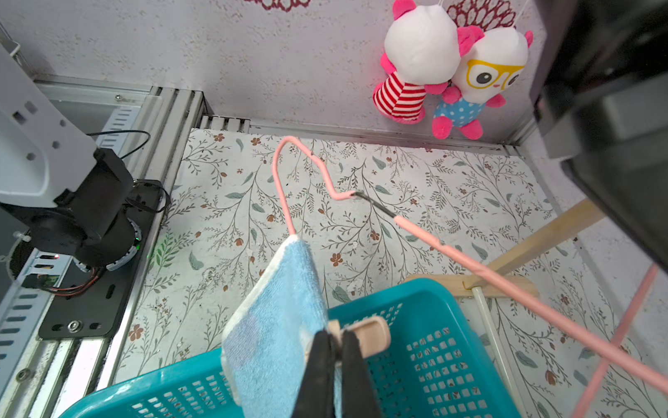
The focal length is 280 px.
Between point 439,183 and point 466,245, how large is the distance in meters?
0.122

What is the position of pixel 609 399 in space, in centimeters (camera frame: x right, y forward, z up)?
(37.2, 38.8, -23.8)

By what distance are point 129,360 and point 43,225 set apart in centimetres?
16.3

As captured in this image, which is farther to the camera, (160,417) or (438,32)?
(438,32)

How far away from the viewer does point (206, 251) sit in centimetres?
39.0

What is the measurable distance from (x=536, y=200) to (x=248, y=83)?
2.041 feet

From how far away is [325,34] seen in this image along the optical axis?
472 mm

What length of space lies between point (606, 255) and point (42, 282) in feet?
2.824

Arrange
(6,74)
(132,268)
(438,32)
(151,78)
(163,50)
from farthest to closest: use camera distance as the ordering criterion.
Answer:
(151,78) > (163,50) > (438,32) > (132,268) > (6,74)

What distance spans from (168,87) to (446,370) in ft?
2.072

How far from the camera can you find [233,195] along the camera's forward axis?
44.2 cm

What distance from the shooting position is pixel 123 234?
1.098 feet

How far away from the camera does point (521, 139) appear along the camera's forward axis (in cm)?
67.1

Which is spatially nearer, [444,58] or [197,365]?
[197,365]

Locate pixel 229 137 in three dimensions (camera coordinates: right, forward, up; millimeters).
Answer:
(-189, 499, 122)

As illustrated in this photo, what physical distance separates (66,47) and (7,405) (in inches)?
19.40

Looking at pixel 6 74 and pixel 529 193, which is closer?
pixel 6 74

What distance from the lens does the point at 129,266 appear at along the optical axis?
0.352 m

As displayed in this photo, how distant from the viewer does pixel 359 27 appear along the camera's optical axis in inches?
18.37

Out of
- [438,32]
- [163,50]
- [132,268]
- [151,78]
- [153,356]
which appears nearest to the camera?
[153,356]

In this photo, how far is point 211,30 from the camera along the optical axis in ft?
1.495

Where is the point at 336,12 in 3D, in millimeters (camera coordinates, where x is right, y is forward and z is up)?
(4, 445, 306)

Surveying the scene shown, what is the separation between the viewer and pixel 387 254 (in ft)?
1.437
